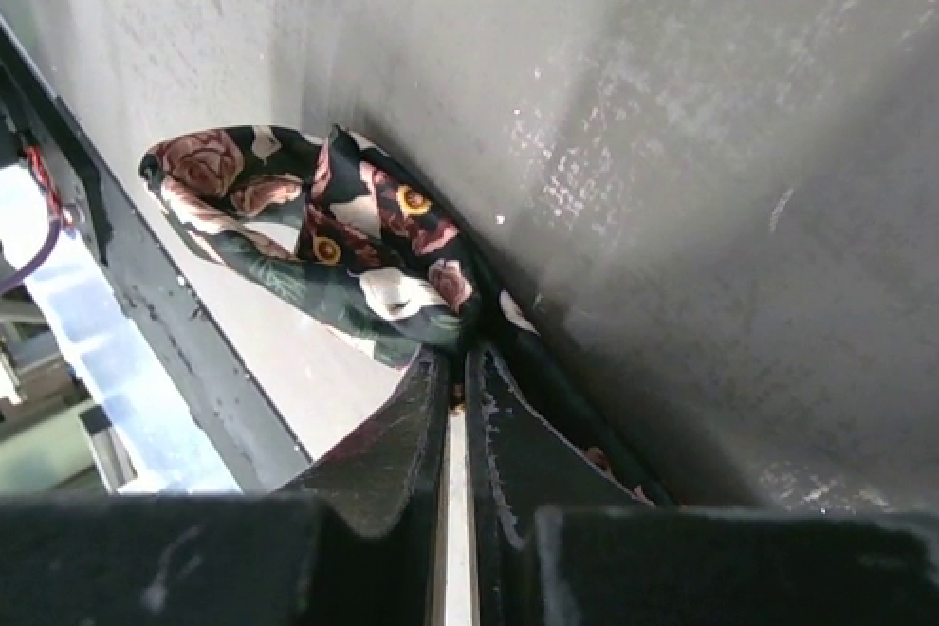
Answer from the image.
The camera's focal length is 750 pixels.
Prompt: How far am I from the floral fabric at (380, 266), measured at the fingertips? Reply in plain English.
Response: From the end effector fingertips to the floral fabric it is 0.9 inches.

